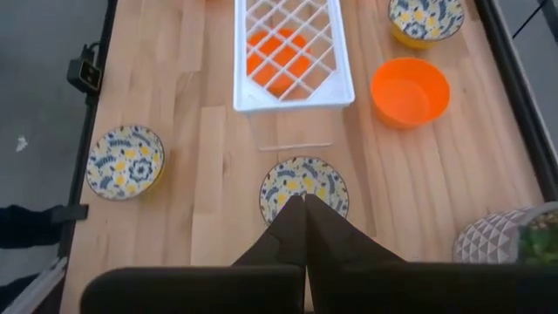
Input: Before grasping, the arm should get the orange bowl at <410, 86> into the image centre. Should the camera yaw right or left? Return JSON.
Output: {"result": "right"}
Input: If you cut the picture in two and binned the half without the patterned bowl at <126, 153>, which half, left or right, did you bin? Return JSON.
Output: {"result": "right"}
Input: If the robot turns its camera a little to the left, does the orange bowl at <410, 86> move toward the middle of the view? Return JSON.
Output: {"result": "no"}
